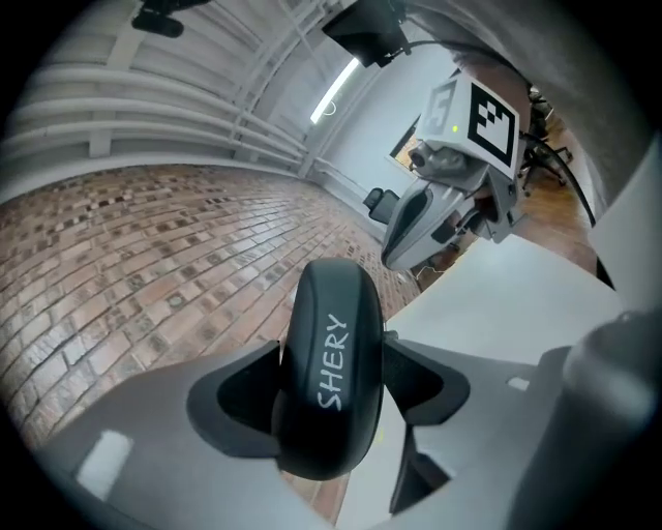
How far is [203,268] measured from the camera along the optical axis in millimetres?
404

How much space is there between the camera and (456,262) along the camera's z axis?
1.412 ft

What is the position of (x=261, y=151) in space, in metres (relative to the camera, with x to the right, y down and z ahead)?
(-0.804, -1.328, 1.510)

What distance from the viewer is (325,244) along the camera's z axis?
41.02 inches

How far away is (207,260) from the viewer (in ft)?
1.42

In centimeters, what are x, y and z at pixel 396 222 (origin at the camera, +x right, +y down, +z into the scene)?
(7.8, -5.0, 17.1)

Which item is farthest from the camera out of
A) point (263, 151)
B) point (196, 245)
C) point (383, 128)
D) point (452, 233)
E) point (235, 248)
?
point (383, 128)

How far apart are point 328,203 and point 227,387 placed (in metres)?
2.34

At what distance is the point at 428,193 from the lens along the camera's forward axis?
0.13 meters

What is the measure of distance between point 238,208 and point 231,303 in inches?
23.56

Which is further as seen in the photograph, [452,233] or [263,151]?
[263,151]

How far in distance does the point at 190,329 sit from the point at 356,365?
0.40 meters

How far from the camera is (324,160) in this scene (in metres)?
2.59

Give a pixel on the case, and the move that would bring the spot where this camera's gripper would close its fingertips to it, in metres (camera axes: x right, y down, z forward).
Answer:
(329, 384), offset (-0.008, 0.017, -0.032)

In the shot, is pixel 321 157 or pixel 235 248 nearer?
pixel 235 248

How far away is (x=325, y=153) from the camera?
2.81 m

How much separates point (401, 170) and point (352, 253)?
2.62 metres

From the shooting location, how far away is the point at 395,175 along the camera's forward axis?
273.6 centimetres
